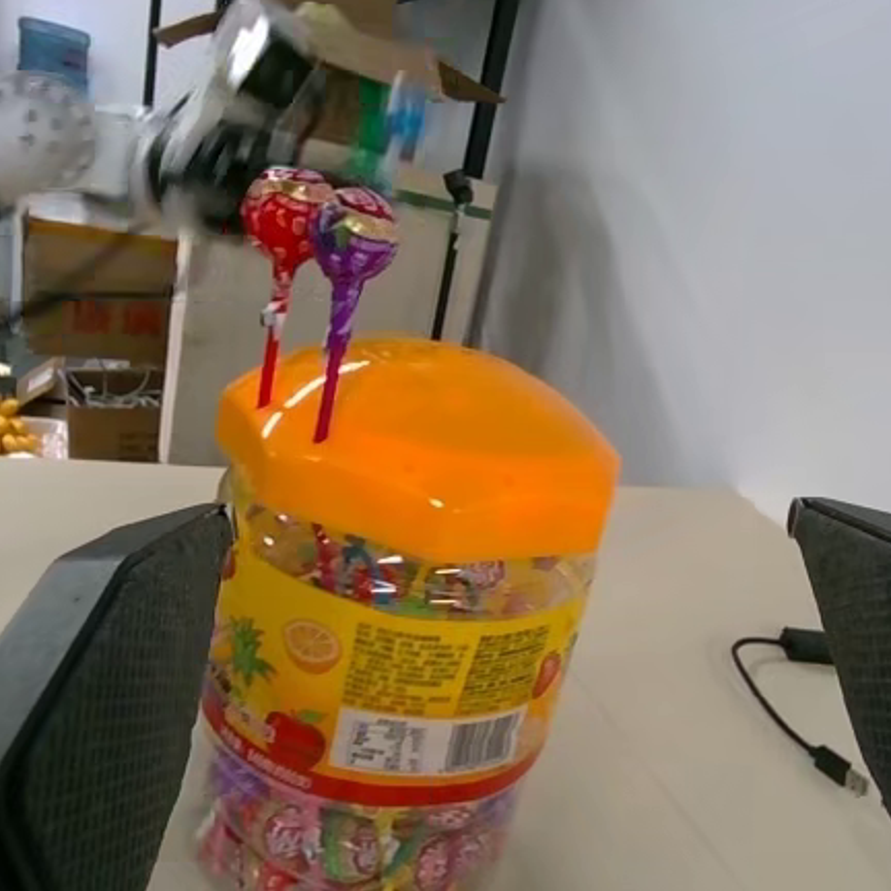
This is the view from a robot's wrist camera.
(1) I want to know how far the jar at 405,584 is from the camera.
[a] 244 mm
[b] 523 mm
Solution: [a] 244 mm
(2) What is the true 3D distance from the orange lid at 452,460 to the jar at 405,584?
[a] 73 mm
[b] 22 mm
[c] 40 mm
Solution: [c] 40 mm
(3) How far is the orange lid at 452,460 from me, looking through this camera?
[a] 533 mm
[b] 788 mm
[c] 361 mm
[d] 245 mm
Solution: [d] 245 mm
